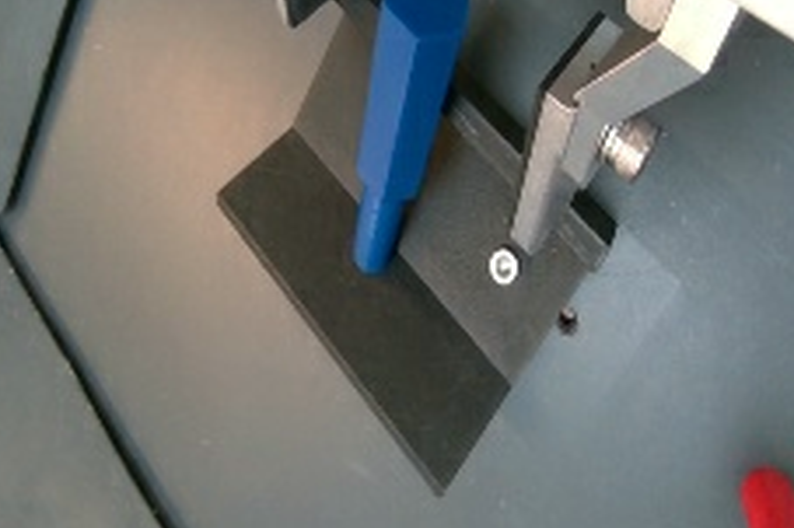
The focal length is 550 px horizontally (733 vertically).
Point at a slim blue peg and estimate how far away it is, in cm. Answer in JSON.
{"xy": [424, 8], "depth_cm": 12.8}
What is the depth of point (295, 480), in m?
0.254
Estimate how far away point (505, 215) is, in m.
0.196
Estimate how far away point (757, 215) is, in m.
0.170
